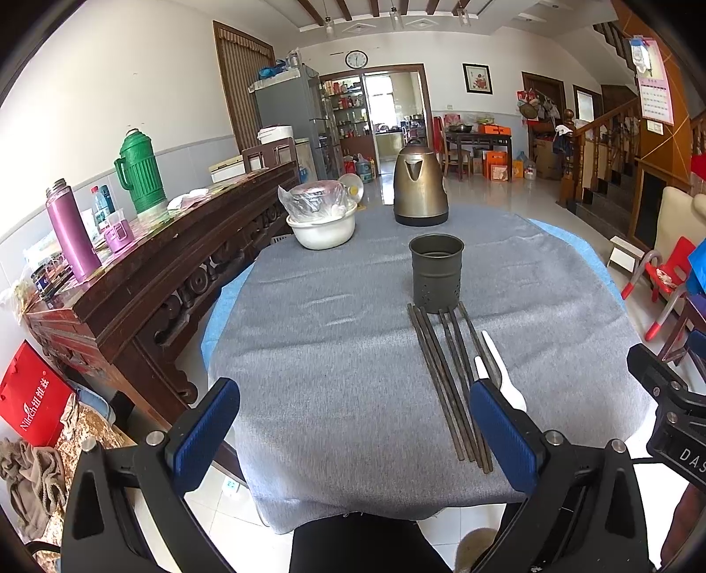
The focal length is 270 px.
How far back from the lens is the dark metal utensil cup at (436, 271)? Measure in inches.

13.5

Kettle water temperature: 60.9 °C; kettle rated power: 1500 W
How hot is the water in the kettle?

60.9 °C

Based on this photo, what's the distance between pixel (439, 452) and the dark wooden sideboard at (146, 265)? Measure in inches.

19.0

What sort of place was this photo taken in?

Inside a home, in a large room with a staircase

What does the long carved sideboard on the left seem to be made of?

It seems to be made of dark wood.

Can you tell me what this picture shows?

A cloth-covered table in a home holds a kettle, a dark cup, a plastic-covered white bowl, several chopsticks and white utensils, with two black and blue grippers reaching in from the front.

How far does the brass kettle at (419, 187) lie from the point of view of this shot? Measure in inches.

23.5

